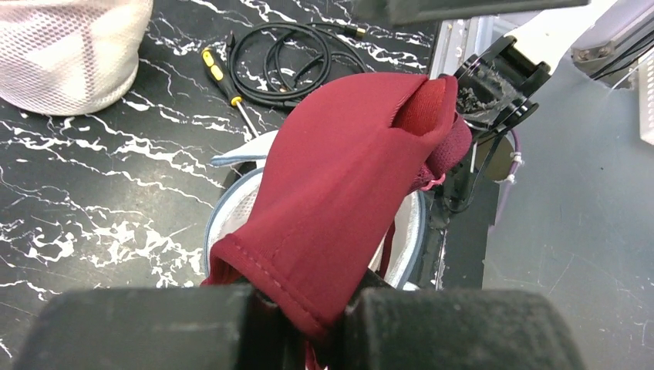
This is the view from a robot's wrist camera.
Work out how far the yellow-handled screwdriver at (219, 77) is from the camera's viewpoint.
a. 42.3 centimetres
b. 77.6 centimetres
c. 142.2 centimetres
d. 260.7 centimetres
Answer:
a. 42.3 centimetres
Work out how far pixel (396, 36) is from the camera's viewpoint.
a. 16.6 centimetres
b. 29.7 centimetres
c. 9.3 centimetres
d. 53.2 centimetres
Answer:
d. 53.2 centimetres
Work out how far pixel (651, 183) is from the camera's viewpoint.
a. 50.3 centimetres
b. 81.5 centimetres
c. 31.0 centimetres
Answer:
a. 50.3 centimetres
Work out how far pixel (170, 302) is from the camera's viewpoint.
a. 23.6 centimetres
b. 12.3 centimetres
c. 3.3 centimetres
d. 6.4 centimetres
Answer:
c. 3.3 centimetres
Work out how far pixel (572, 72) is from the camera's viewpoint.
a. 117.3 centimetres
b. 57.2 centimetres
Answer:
b. 57.2 centimetres
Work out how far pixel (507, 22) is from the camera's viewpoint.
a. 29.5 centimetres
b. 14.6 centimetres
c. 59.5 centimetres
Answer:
c. 59.5 centimetres
